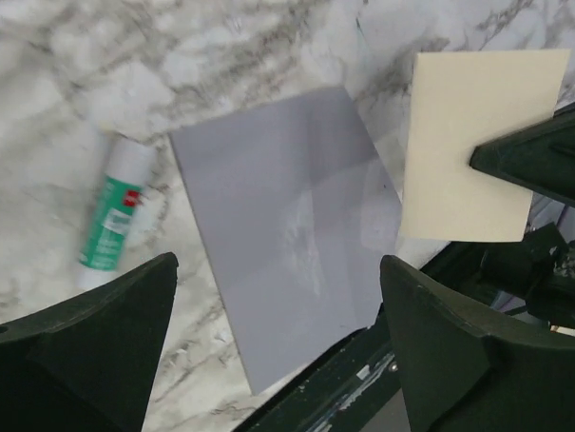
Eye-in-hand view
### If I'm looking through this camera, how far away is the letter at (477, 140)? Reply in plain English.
Roughly 0.196 m from the viewpoint.

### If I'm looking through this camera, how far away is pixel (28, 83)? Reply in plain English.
Roughly 0.171 m from the viewpoint.

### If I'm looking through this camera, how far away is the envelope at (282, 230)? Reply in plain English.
Roughly 0.277 m from the viewpoint.

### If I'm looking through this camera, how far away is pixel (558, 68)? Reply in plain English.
Roughly 0.177 m from the viewpoint.

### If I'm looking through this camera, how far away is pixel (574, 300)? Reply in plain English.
Roughly 0.349 m from the viewpoint.

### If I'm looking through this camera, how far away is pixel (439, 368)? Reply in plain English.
Roughly 0.088 m from the viewpoint.

